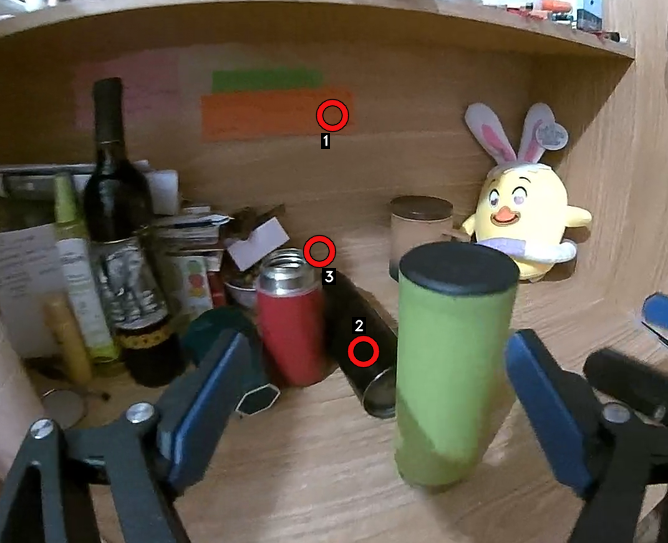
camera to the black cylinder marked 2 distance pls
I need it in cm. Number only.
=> 34.0
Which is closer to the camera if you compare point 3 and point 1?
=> point 1
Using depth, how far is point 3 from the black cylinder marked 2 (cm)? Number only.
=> 26.1
